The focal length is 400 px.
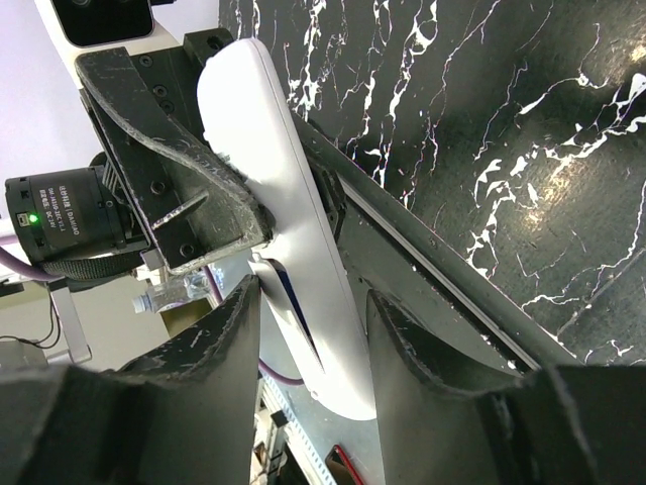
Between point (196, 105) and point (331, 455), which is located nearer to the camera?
point (196, 105)

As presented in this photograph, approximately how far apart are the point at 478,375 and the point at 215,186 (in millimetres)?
99

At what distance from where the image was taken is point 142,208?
17.1 cm

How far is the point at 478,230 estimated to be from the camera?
0.302 m

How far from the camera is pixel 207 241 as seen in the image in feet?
0.548

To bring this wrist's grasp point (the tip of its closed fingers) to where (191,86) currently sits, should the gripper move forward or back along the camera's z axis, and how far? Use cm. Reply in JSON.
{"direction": "forward", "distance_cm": 4.0}

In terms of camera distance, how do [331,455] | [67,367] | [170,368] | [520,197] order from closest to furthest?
1. [67,367]
2. [170,368]
3. [520,197]
4. [331,455]

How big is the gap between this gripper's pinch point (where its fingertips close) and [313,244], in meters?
0.029

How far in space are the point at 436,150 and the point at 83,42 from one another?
0.242 metres

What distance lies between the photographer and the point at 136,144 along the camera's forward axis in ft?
0.563

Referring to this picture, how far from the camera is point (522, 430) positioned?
0.039 meters

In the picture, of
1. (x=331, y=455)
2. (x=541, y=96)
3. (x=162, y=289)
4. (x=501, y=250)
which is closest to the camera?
(x=541, y=96)

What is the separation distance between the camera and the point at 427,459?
68 mm

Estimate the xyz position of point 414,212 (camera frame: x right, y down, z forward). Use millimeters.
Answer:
(78, -30, 354)

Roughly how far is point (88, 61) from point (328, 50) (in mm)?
278

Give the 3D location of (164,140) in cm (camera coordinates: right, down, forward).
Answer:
(-6.0, -3.9, 14.6)

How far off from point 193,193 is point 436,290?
254 millimetres

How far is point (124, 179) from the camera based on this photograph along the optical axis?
0.183 m

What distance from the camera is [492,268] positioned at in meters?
0.301

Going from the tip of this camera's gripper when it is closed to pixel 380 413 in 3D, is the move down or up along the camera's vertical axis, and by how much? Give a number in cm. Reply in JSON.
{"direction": "down", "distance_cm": 2.2}

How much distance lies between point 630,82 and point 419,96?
14.4cm

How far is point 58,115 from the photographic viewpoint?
0.577 metres

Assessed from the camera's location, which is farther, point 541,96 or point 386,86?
point 386,86

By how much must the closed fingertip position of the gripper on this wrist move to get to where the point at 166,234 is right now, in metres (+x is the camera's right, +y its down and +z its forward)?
(-0.069, -0.025, 0.024)

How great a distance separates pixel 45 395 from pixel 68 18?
0.675 ft

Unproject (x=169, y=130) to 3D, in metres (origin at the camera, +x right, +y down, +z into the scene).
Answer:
(-0.060, -0.044, 0.150)

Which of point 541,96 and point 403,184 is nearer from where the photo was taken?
point 541,96
